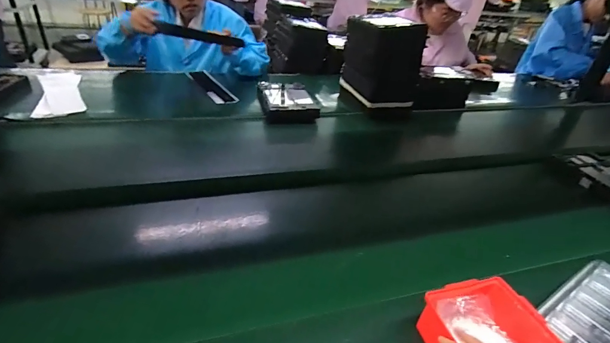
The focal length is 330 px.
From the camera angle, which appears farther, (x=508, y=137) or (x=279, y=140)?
(x=508, y=137)

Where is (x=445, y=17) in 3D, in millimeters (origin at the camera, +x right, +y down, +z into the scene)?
(515, -565, 1229)

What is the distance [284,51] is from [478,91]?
2.556 feet

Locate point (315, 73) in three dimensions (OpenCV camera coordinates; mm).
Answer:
(41, -385, 1318)

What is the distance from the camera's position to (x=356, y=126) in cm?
104.2

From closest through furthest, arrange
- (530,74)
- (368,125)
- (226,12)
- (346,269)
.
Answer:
(346,269) < (368,125) < (226,12) < (530,74)

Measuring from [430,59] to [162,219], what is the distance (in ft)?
4.054

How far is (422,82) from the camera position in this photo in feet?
3.490

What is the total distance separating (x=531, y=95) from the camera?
1.338 meters

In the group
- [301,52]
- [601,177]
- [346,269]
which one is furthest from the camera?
[301,52]

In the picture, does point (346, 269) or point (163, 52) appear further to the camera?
point (163, 52)

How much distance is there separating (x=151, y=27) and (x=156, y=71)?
292 mm

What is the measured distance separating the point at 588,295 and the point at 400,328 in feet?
0.893

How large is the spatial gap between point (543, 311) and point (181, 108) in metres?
1.163

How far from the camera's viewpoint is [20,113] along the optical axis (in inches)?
31.50

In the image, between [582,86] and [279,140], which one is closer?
[279,140]

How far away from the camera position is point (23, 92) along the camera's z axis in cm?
90.0

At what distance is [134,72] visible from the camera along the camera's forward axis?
108.7 cm

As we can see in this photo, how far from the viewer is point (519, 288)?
0.594 metres

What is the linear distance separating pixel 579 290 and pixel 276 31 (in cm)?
126.5

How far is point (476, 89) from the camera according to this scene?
1.334 m

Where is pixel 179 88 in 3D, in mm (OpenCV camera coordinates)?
(-448, -295, 1193)

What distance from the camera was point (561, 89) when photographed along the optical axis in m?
1.311
